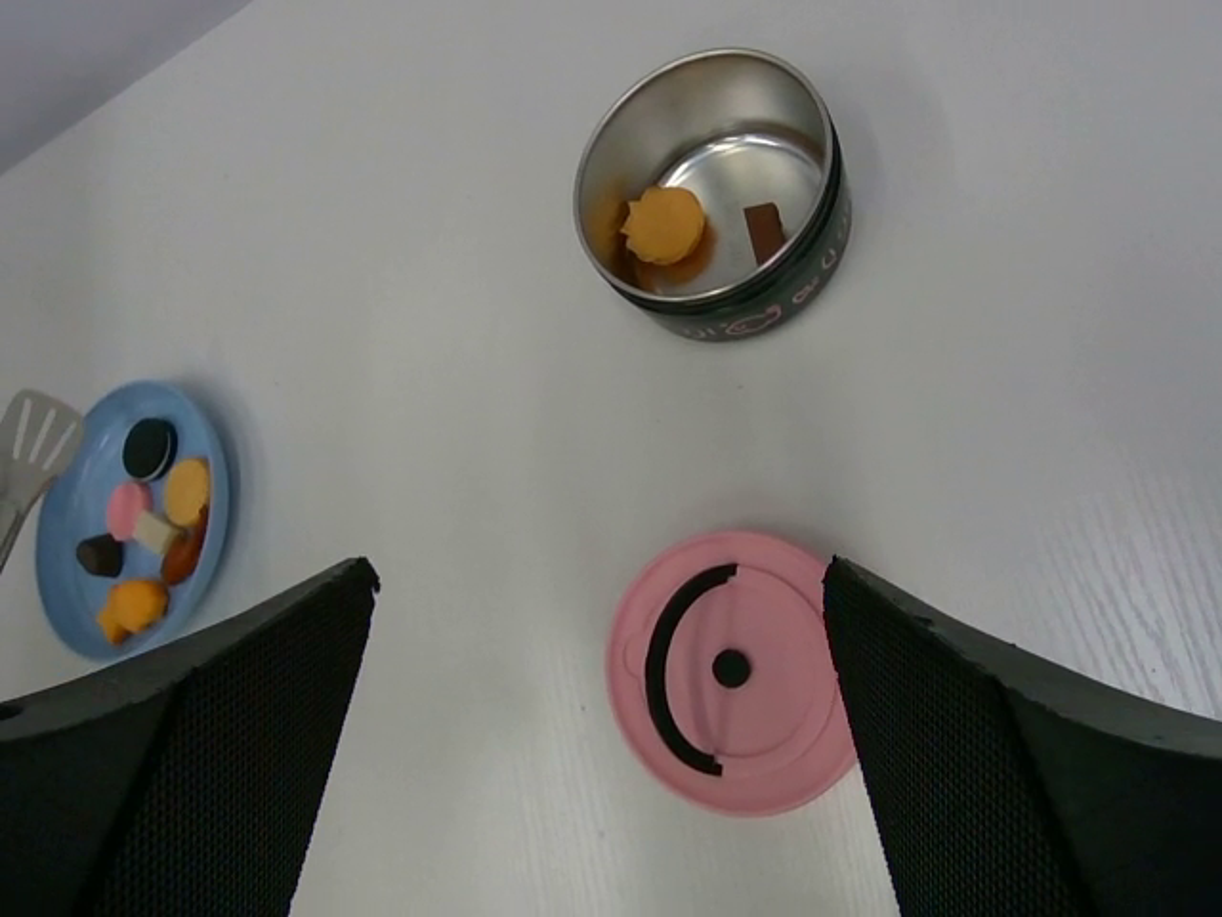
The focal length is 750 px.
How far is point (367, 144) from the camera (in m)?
0.515
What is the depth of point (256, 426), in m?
0.512
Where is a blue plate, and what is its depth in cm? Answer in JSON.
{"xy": [73, 505], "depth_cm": 56.7}
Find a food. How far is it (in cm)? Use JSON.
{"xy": [663, 228], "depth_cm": 36.9}
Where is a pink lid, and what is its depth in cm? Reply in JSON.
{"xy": [722, 688], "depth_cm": 32.8}
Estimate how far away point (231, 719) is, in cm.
9.4
